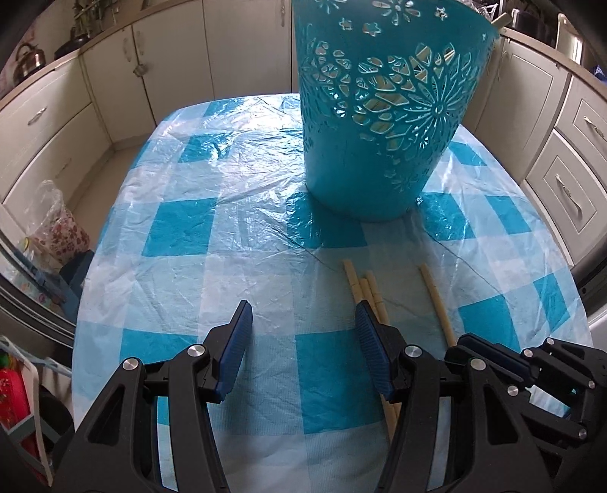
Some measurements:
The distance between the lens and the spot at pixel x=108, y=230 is 15.3 cm.
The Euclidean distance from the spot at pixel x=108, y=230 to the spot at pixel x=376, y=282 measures 22.0 cm.
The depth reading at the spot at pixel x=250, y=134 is 23.9 cm.
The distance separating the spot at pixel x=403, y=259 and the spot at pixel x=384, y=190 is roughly 5.1 cm.
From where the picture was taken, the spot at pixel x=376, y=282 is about 14.2 cm away.
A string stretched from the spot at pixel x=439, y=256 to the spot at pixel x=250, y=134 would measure 22.6 cm.
